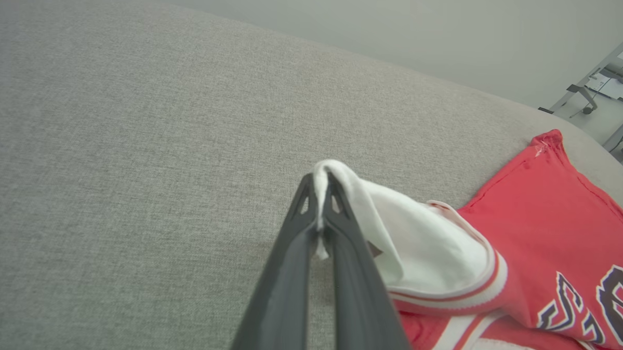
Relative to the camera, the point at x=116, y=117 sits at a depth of 0.174 m.
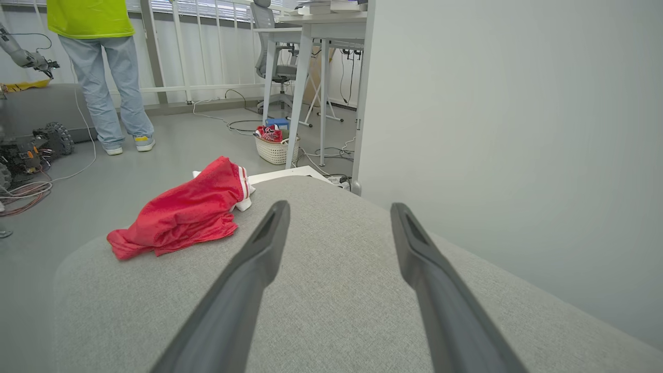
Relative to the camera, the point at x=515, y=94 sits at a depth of 0.464 m.
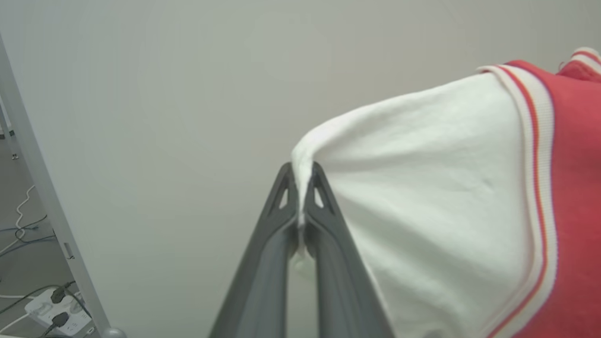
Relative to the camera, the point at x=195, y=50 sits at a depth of 0.333 m.
